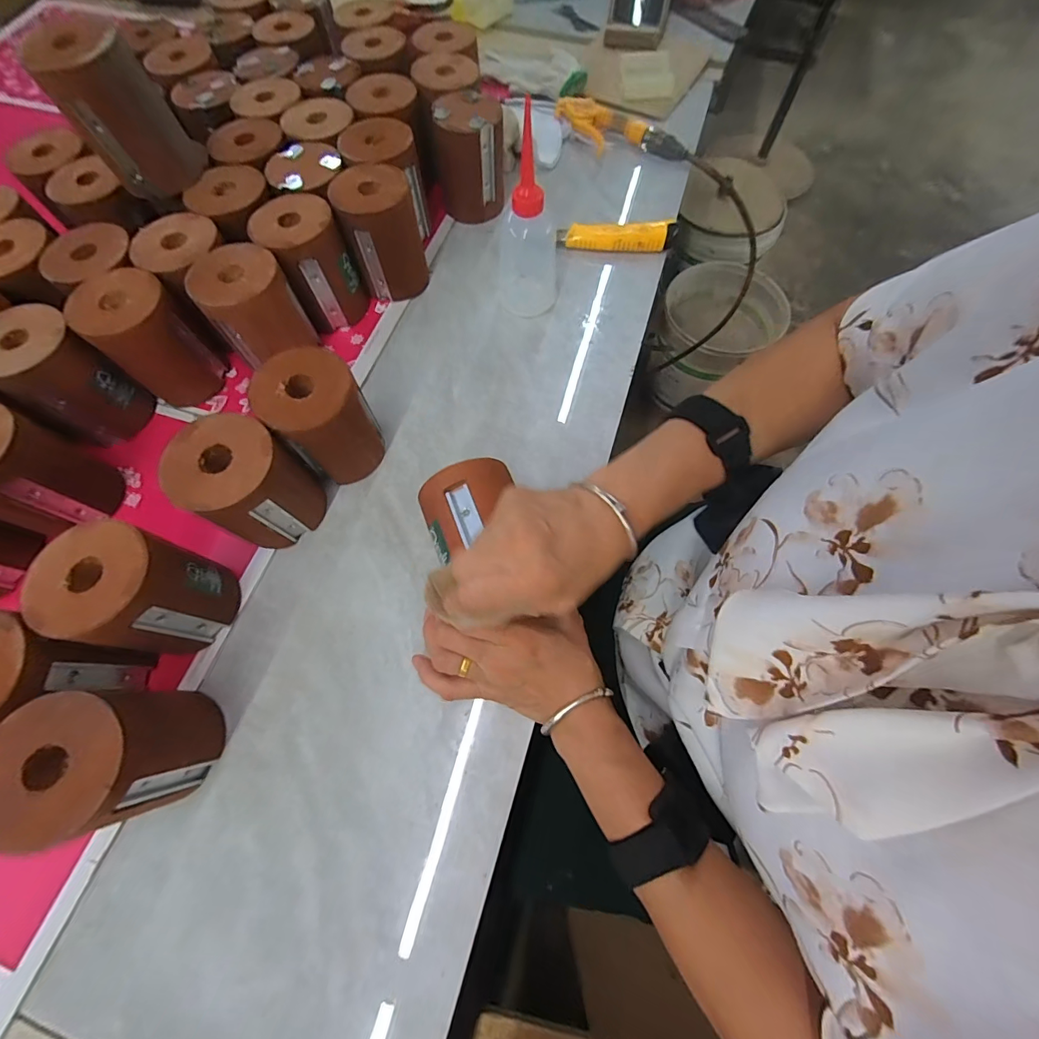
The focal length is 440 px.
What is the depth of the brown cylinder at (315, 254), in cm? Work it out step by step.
Endpoints: (269, 199), (359, 321)
True size: about 15.8 cm
Apparent size = sqrt((359 - 269)^2 + (321 - 199)^2) = 152 px
Depth = focal length * true size / apparent size = 440 * 15.8 / 152 = 45.7 cm
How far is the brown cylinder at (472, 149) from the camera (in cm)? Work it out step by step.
Endpoints: (467, 90), (472, 224)
True size: about 16.0 cm
Apparent size = sqrt((472 - 467)^2 + (224 - 90)^2) = 134 px
Depth = focal length * true size / apparent size = 440 * 16.0 / 134 = 52.5 cm
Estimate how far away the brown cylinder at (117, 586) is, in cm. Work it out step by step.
Endpoints: (25, 573), (240, 606)
True size: about 16.3 cm
Apparent size = sqrt((240 - 25)^2 + (606 - 573)^2) = 218 px
Depth = focal length * true size / apparent size = 440 * 16.3 / 218 = 32.9 cm
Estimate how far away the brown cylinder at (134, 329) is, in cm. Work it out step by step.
Endpoints: (81, 283), (218, 393)
True size: about 17.2 cm
Apparent size = sqrt((218 - 81)^2 + (393 - 283)^2) = 176 px
Depth = focal length * true size / apparent size = 440 * 17.2 / 176 = 43.0 cm
